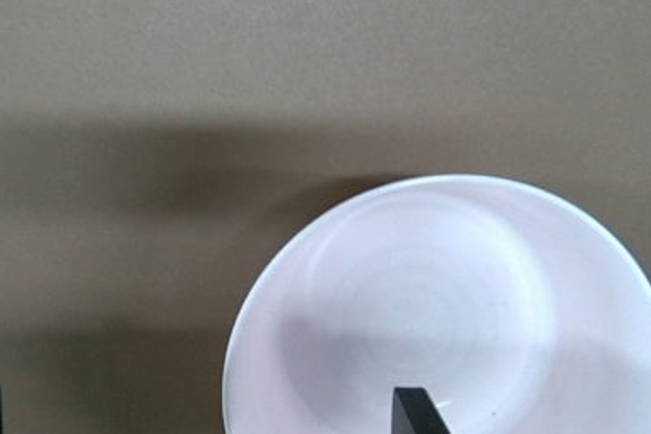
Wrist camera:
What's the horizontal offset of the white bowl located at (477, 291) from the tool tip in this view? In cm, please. 8.7 cm to the right
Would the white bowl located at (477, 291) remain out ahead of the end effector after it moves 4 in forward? No
